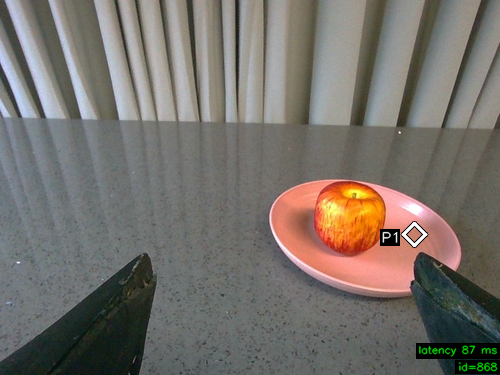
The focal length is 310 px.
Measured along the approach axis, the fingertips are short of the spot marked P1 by 20.4 centimeters.
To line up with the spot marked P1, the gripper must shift right.
